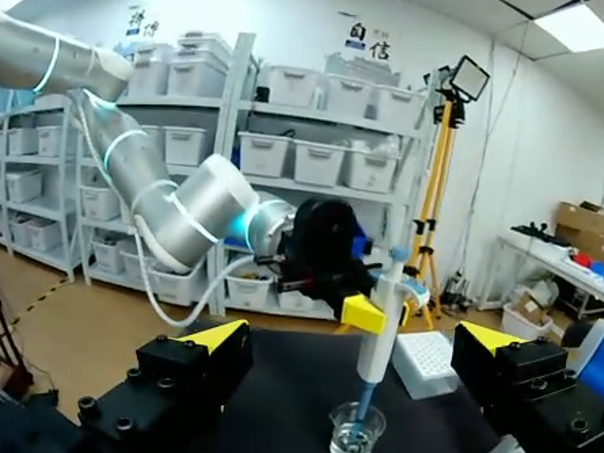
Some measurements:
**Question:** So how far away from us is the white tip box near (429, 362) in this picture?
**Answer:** 0.42 m from the camera.

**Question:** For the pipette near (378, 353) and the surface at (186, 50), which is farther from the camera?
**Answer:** My answer is the surface at (186, 50).

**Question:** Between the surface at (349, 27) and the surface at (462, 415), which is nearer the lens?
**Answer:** The surface at (462, 415) is closer to the camera.

